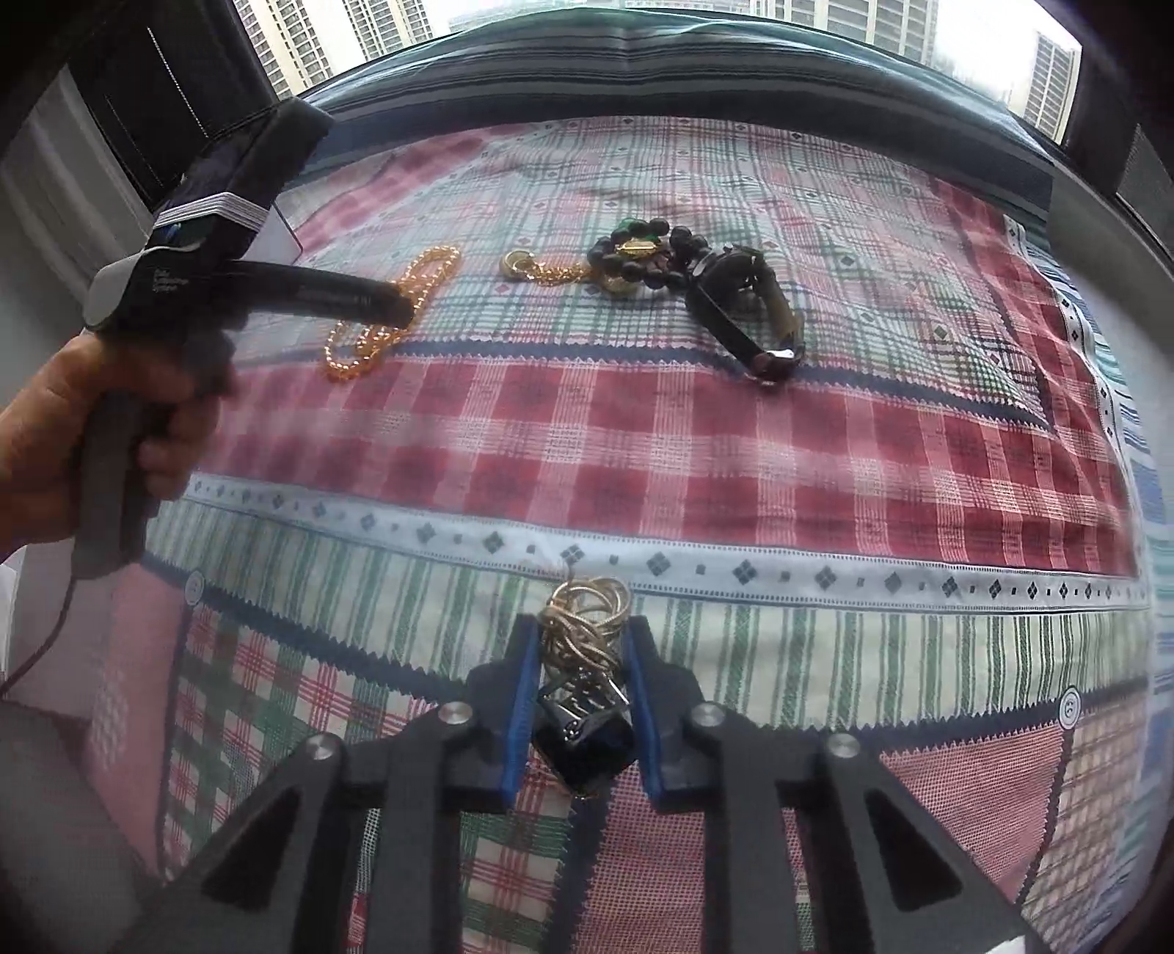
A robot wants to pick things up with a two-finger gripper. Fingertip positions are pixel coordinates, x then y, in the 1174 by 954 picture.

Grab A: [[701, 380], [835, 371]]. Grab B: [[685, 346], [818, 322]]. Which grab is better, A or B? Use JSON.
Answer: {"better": "B", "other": "slips"}

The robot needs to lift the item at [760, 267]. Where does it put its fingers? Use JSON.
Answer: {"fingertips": [[681, 329], [804, 313]]}

